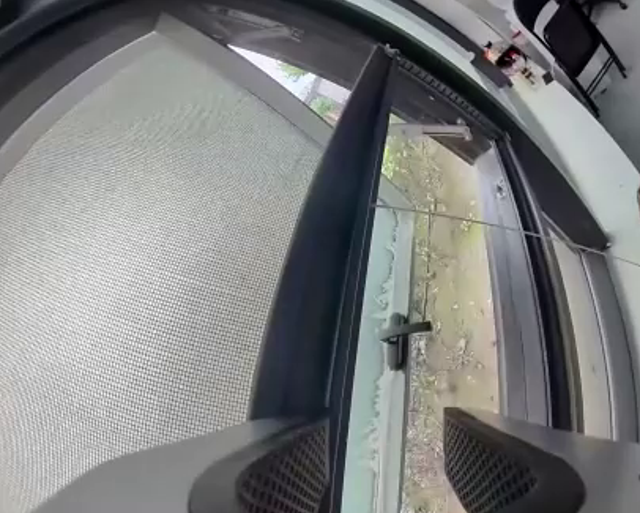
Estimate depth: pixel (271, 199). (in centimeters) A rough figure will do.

44cm.

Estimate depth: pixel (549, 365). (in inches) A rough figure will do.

7in.

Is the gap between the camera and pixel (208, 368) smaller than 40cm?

Yes.

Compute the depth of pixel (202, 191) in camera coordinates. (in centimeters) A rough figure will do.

37cm.

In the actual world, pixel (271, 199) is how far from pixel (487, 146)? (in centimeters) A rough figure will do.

47cm.

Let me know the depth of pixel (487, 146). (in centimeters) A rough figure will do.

43cm.

